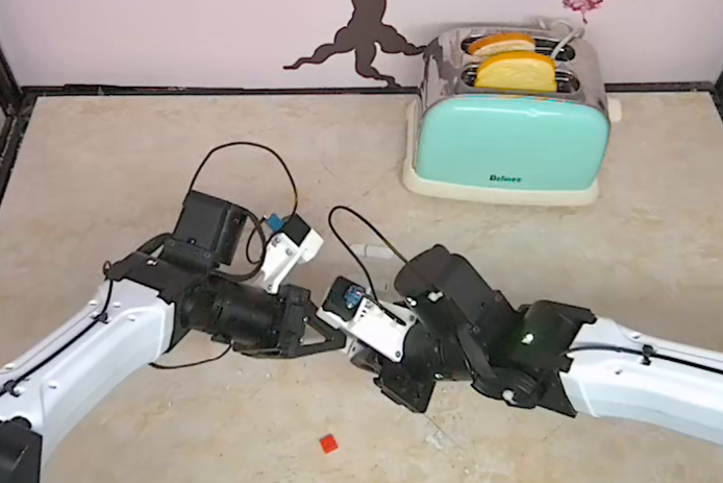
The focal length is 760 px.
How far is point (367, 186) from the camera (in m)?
1.113
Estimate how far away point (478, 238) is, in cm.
105.9
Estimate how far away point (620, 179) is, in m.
1.121
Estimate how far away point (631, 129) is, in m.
1.192
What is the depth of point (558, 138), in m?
0.994
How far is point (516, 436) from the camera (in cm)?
88.2
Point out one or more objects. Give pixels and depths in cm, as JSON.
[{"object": "mint green toaster", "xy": [500, 119], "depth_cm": 98.3}]
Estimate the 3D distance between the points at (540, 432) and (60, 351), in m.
0.590
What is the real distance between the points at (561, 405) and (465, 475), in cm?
31.1
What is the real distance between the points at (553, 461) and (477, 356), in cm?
32.5
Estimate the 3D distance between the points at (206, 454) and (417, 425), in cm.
24.6
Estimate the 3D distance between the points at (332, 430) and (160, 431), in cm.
20.2
